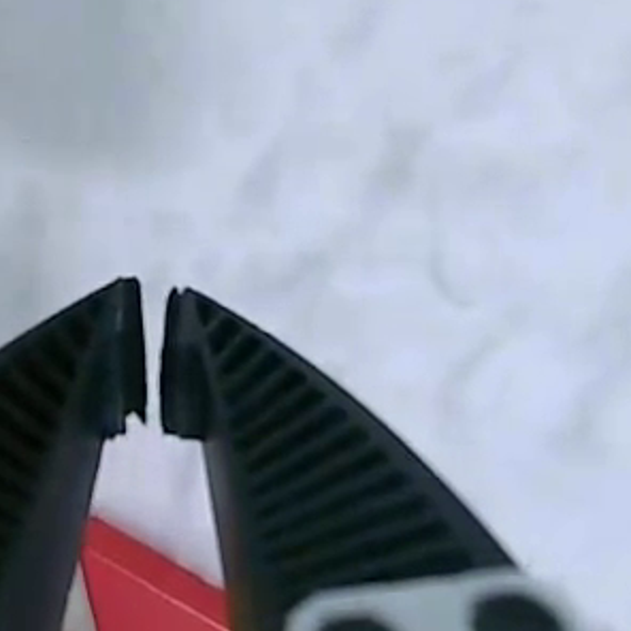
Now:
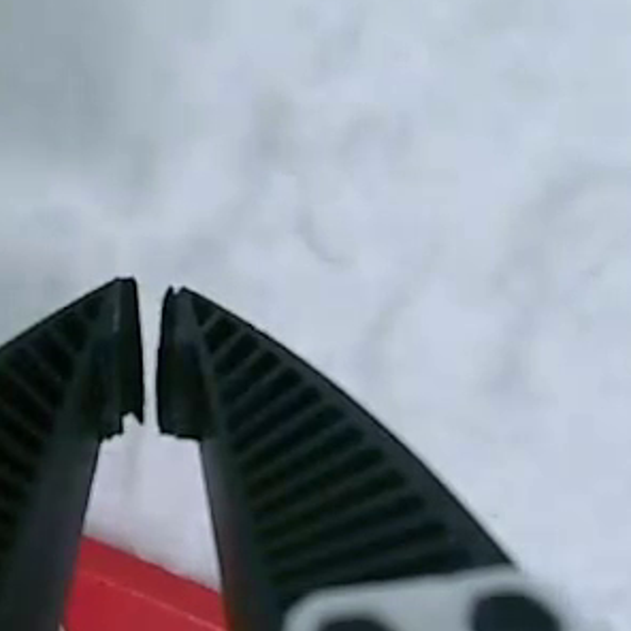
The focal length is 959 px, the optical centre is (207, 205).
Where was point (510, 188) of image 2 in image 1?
[620, 250]
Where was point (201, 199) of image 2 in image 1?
[307, 217]
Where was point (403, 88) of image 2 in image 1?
[535, 135]
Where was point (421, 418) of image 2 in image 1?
[484, 465]
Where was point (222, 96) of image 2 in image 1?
[350, 116]
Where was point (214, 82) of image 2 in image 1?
[344, 100]
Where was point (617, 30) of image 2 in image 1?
out of view
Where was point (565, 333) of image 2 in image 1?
out of view
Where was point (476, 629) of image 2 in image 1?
on the gripper
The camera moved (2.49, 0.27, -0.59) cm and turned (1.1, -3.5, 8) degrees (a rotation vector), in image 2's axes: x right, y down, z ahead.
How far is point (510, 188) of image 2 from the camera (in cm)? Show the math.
Match in image 1: (620, 250)
Lens distortion: small
Without the rotation = (620, 250) rotated by (-1.1, 3.5, -8) degrees = (695, 206)
Disparity in x = 695 - 510 = 185 px
Pixels from centre = 695 - 207 = 488 px
Depth = (focal length * move right - pixels from centre * move ahead) / disparity = (959 * 2.49 - 488 * (-0.59)) / 185 = (2387.91 - (-287.92)) / 185 = 2675.83 / 185 = 14.5 cm
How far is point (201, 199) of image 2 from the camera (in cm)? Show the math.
Match in image 1: (307, 217)
Lens distortion: small
Without the rotation = (307, 217) rotated by (-1.1, 3.5, -8) degrees = (369, 217)
Disparity in x = 369 - 201 = 168 px
Pixels from centre = 369 - 207 = 162 px
Depth = (focal length * move right - pixels from centre * move ahead) / disparity = (959 * 2.49 - 162 * (-0.59)) / 168 = (2387.91 - (-95.58)) / 168 = 2483.49 / 168 = 14.8 cm
